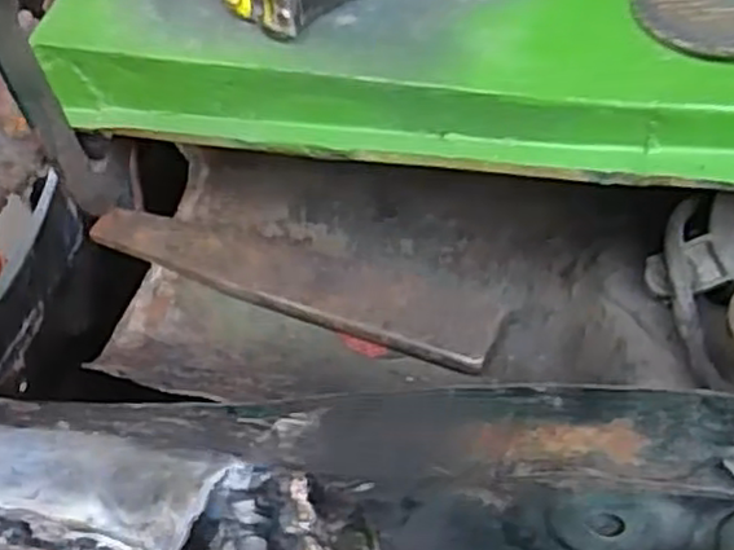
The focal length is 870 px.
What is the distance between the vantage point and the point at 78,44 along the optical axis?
0.411m

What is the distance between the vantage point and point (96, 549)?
12.71 inches

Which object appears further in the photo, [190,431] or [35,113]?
[35,113]

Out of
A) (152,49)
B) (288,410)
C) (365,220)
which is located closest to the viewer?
(288,410)

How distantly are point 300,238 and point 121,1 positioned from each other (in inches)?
6.42

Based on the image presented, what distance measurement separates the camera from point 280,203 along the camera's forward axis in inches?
20.94

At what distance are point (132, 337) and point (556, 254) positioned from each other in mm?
227

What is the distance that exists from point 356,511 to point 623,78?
21.5 cm

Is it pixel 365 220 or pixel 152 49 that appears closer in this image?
pixel 152 49

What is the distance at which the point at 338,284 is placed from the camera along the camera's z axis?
473 millimetres

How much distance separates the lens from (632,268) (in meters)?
0.435

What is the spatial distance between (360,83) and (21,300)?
0.290 meters

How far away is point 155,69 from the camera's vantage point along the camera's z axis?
1.324 ft

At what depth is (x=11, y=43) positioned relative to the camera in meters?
0.356

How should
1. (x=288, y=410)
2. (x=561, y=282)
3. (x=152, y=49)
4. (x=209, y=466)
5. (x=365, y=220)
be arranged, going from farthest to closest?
1. (x=365, y=220)
2. (x=561, y=282)
3. (x=152, y=49)
4. (x=209, y=466)
5. (x=288, y=410)

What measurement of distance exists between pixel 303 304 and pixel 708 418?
0.216m

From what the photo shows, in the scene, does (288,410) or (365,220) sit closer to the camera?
(288,410)

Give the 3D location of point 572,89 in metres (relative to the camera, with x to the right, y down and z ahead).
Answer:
(0.076, -0.069, 0.350)

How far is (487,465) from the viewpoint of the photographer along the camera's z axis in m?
0.343

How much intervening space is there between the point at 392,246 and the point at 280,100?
137 mm

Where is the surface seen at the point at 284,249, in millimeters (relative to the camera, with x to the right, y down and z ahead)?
(-49, -15, 503)

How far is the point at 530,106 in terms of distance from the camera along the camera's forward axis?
1.162 ft

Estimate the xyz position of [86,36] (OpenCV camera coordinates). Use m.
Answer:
(-0.135, -0.115, 0.412)
